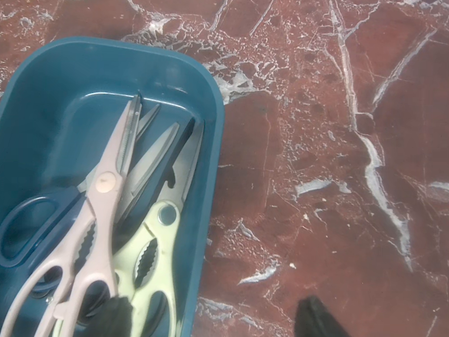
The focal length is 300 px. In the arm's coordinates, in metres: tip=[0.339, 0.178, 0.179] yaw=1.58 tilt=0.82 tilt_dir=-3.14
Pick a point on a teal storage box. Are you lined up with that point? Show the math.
Teal storage box: pixel (68, 45)
Going straight down, the gripper lands at: (210, 281)
Error right in the image ≈ -0.116 m
Error up in the image ≈ 0.163 m
Image right, in the arm's axes = (cos(yaw), sin(yaw)) = (cos(1.58), sin(1.58)) = (-0.009, 1.000)
Image up, in the arm's axes = (-sin(yaw), cos(yaw)) = (-1.000, -0.009)
Move = error right × image right + error up × image up = -0.116 × (-0.009, 1.000) + 0.163 × (-1.000, -0.009) = (-0.162, -0.117) m
New position = tip + move = (0.339, 0.178) + (-0.162, -0.117) = (0.177, 0.061) m
Length of the move = √((-0.162)² + (-0.117)²) = 0.200 m
Lined up (within 0.02 m)? 0.200 ≥ 0.02, so no
